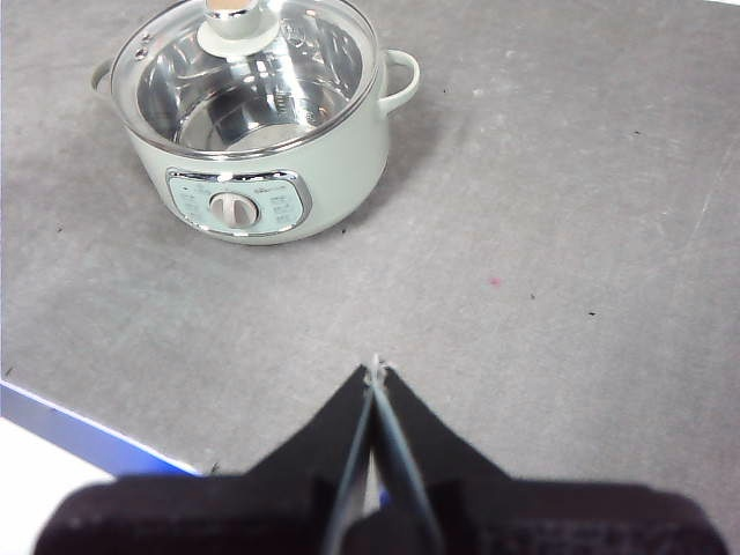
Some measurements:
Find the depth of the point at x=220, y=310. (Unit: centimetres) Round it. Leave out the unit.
49
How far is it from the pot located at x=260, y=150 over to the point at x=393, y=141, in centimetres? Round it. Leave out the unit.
22
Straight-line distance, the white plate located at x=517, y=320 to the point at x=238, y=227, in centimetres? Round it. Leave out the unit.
Can't see any white plate.
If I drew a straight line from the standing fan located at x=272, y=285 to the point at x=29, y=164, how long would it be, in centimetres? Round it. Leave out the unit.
No standing fan in this image.
